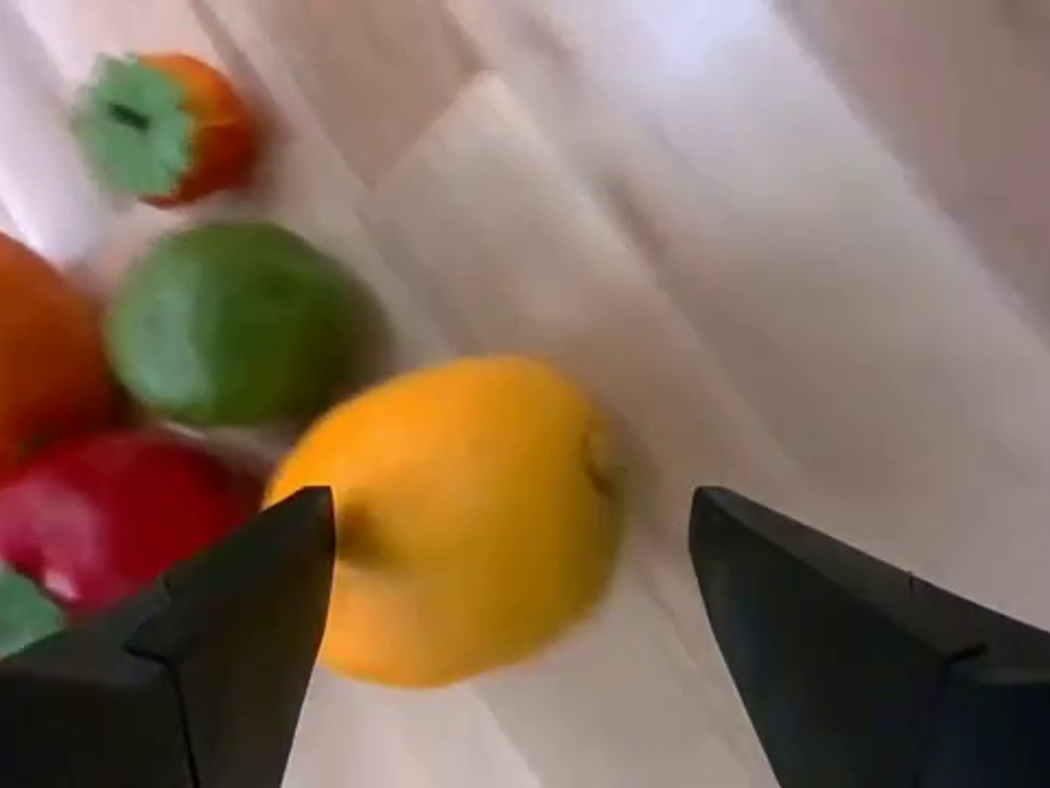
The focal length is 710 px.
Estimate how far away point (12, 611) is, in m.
0.135
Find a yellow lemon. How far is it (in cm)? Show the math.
Location: (453, 515)
Endpoints: (405, 375), (509, 663)
Span in the image = √((509 − 405)² + (663 − 375)²) = 306 px
Physical span ≈ 5.2 cm
Depth = focal length × physical span ÷ span in the image = 710 × 5.2 ÷ 306 = 12.1 cm
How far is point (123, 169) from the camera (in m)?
0.153
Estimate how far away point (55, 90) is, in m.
0.196
